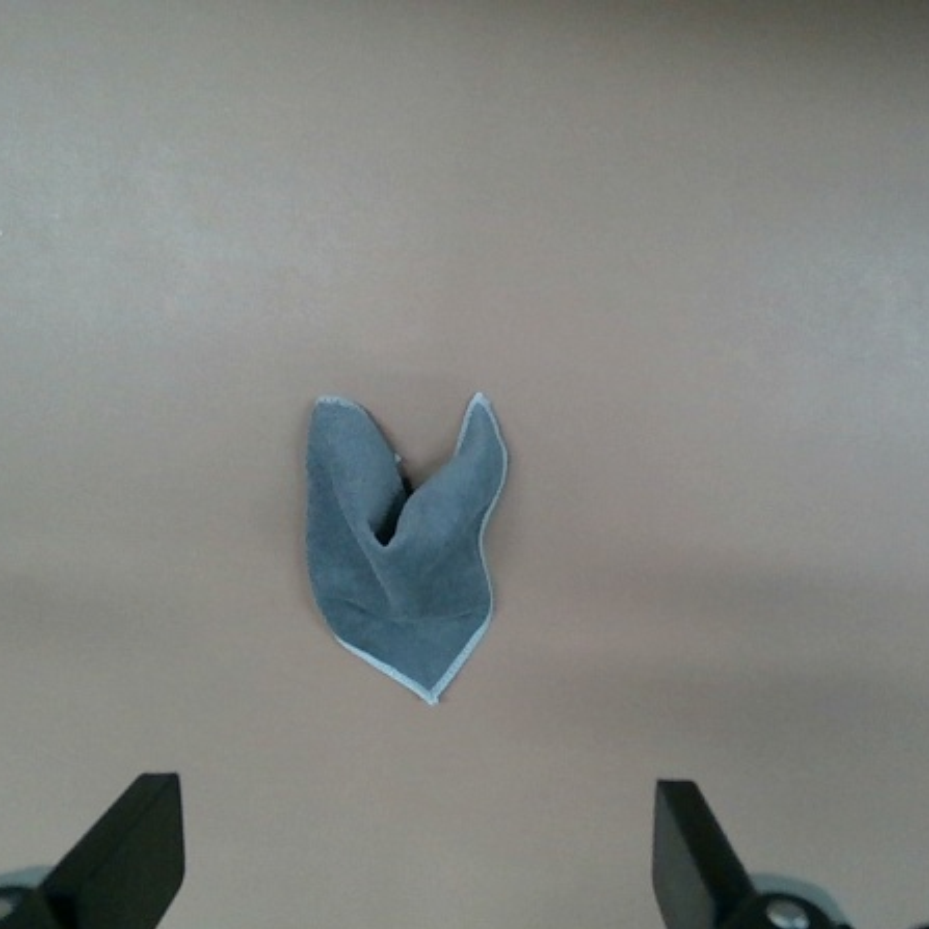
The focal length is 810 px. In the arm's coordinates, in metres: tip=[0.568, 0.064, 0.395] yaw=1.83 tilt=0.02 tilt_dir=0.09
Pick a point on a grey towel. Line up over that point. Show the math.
Grey towel: at (397, 566)
Going straight down, the gripper lands at: (458, 524)
Error right in the picture ≈ -0.035 m
Error up in the picture ≈ -0.020 m
Picture right, in the arm's axes = (cos(yaw), sin(yaw)) = (cos(1.83), sin(1.83)) = (-0.256, 0.967)
Picture up, in the arm's axes = (-sin(yaw), cos(yaw)) = (-0.967, -0.256)
Move = error right * picture right + error up * picture up = -0.035 * (-0.256, 0.967) + (-0.020) * (-0.967, -0.256) = (0.028, -0.029) m
New position = tip + move = (0.568, 0.064) + (0.028, -0.029) = (0.596, 0.035) m
Length of the move = sqrt(0.028^2 + (-0.029)^2) = 0.040 m
Lined up already (within 0.02 m)? 0.040 >= 0.02, so no
